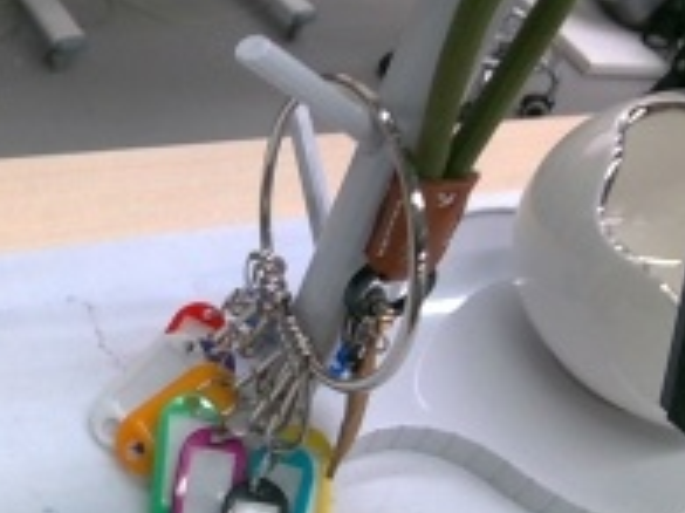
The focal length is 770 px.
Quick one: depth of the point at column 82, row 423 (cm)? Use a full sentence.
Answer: The point at column 82, row 423 lies at roughly 26.3 cm from the camera.
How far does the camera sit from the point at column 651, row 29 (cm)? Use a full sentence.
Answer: From the viewpoint of this photo, the point at column 651, row 29 is 232.6 cm away.
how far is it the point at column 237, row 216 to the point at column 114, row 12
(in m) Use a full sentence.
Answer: The segment joining the point at column 237, row 216 and the point at column 114, row 12 has a length of 1.449 m.
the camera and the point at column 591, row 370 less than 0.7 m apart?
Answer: yes
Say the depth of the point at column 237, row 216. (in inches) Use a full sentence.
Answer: The point at column 237, row 216 sits 14.9 in from the camera.
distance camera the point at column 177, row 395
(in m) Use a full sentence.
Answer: The range from the camera to the point at column 177, row 395 is 0.260 m.
